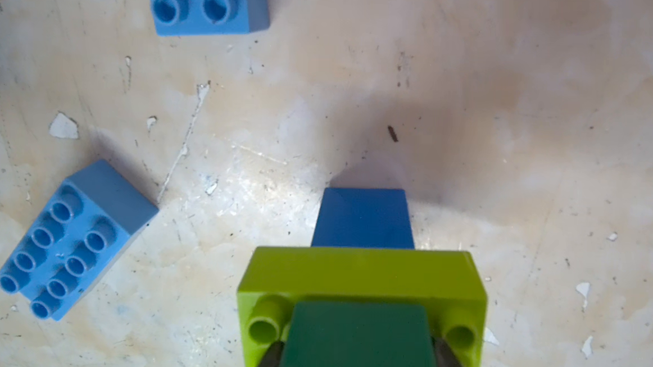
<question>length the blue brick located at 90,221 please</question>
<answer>Around 6.6 cm long.</answer>
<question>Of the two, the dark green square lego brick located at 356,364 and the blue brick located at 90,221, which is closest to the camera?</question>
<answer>The dark green square lego brick sits closer.</answer>
